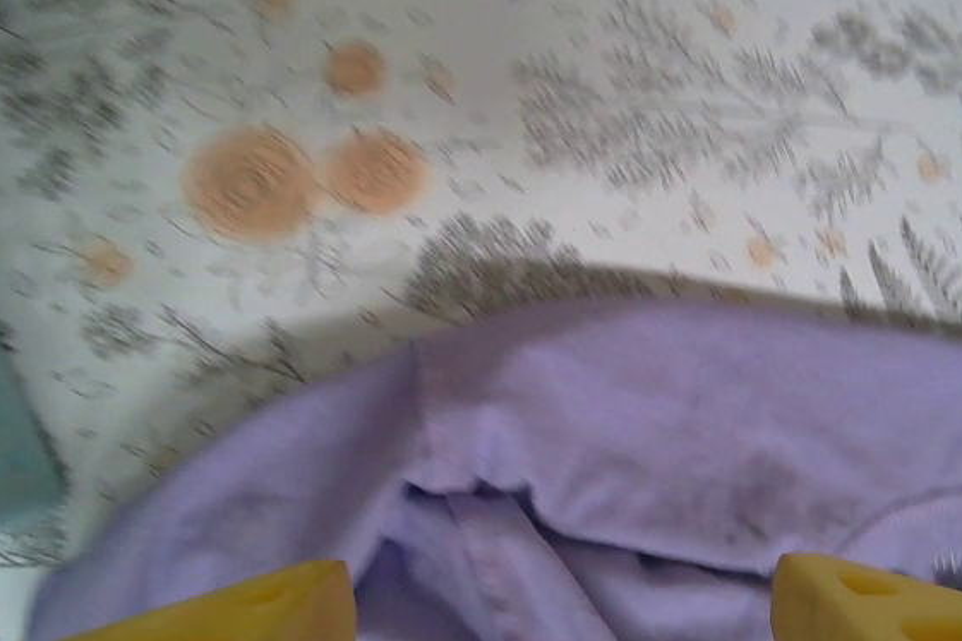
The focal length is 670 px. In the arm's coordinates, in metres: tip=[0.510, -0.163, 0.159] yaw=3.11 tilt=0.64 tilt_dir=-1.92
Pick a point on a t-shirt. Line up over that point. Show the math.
T-shirt: at (683, 479)
Going straight down, the gripper lands at: (480, 513)
Error right in the image ≈ 0.075 m
Error up in the image ≈ 0.006 m
Image right, in the arm's axes = (cos(yaw), sin(yaw)) = (cos(3.11), sin(3.11)) = (-1.000, 0.032)
Image up, in the arm's axes = (-sin(yaw), cos(yaw)) = (-0.032, -1.000)
Move = error right × image right + error up × image up = 0.075 × (-1.000, 0.032) + 0.006 × (-0.032, -1.000) = (-0.075, -0.004) m
Goal = tip + move = (0.510, -0.163) + (-0.075, -0.004) = (0.435, -0.167) m
Length of the move = √((-0.075)² + (-0.004)²) = 0.075 m
Already lined up (within 0.02 m)? 0.075 ≥ 0.02, so no
